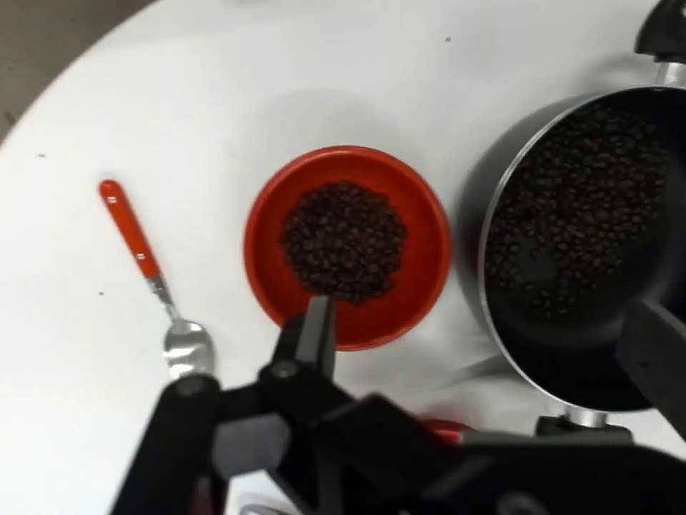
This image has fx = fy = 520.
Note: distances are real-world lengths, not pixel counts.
The distance separating point (631,162) and point (326,65) is roughly 28.1 cm.
In this image, the depth of the red bowl located at (349,164) is roughly 41.3 cm.
From the viewpoint of this photo, point (326,65) is 43.0 cm away.
